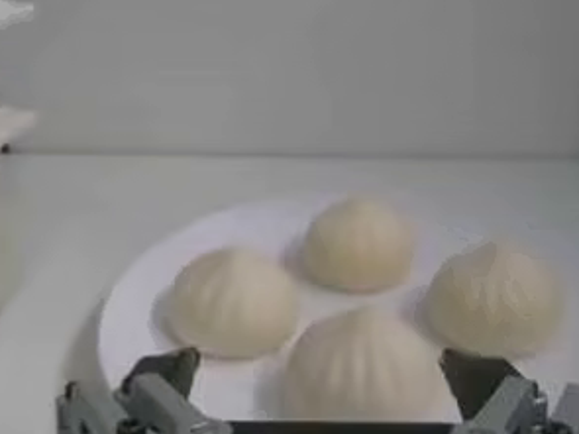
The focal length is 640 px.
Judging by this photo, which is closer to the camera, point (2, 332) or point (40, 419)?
point (40, 419)

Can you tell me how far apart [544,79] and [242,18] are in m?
0.28

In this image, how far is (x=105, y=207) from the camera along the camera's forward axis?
53.1cm

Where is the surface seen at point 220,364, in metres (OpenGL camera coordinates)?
(-0.036, -0.078, -0.340)

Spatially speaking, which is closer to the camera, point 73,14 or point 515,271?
point 515,271

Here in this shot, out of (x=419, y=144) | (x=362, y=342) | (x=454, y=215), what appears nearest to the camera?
(x=362, y=342)

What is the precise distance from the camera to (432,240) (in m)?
0.46

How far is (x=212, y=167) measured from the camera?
23.94 inches

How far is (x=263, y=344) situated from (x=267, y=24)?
337 mm

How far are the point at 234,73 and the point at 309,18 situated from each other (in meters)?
0.09

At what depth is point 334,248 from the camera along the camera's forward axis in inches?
15.64

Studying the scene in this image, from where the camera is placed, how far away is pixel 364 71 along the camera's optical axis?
589mm

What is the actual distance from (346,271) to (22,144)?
0.41 meters

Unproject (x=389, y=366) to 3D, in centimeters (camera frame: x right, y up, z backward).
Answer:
(4.5, -6.6, -28.7)

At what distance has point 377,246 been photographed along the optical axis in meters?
0.39

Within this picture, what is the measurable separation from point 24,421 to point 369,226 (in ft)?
0.72

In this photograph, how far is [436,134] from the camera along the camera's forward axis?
0.61 metres

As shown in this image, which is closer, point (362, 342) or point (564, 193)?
point (362, 342)

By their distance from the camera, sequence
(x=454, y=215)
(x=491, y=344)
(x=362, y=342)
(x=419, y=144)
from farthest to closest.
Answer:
(x=419, y=144) → (x=454, y=215) → (x=491, y=344) → (x=362, y=342)

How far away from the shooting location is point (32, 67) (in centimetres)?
60.9

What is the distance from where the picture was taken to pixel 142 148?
25.10 inches

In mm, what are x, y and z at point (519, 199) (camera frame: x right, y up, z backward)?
(202, 15, -563)

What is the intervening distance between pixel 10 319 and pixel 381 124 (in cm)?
37.0
